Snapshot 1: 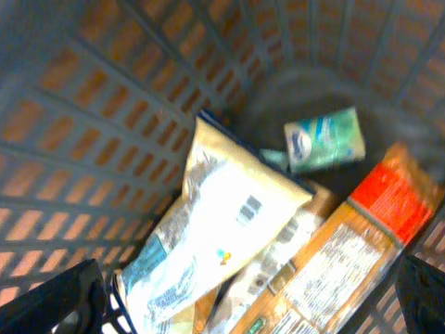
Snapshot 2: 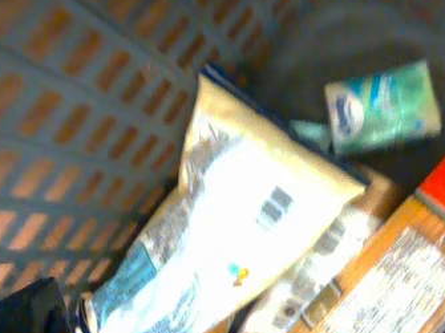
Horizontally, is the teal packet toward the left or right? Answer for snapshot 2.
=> right
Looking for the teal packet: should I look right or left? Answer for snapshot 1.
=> right
